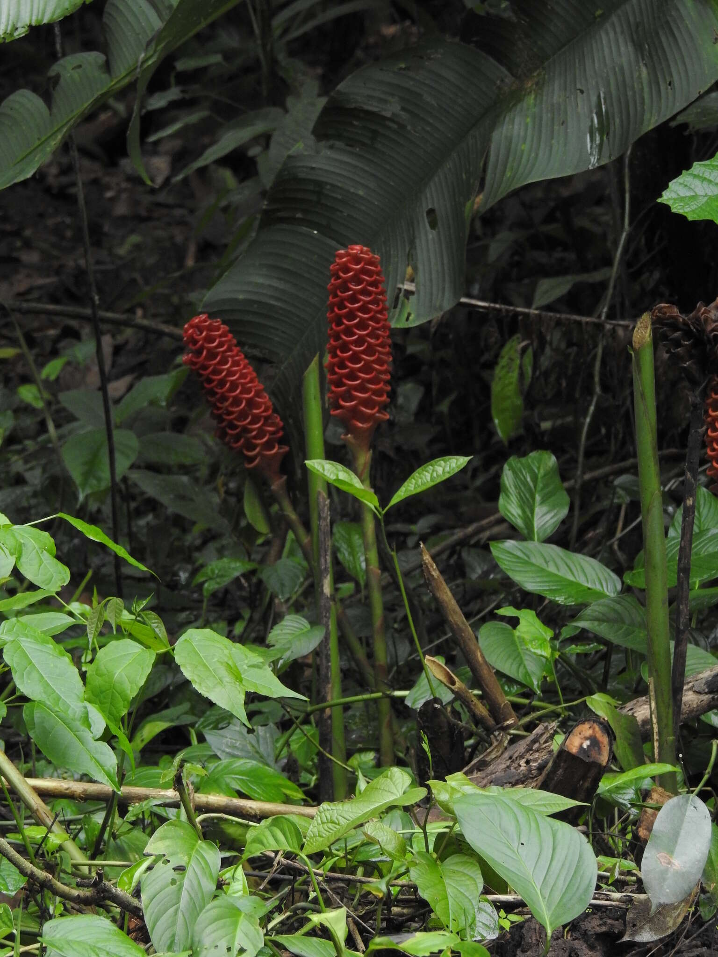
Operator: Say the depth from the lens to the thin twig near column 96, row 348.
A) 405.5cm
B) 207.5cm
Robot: B
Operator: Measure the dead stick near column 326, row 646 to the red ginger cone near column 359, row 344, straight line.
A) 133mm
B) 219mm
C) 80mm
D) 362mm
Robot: D
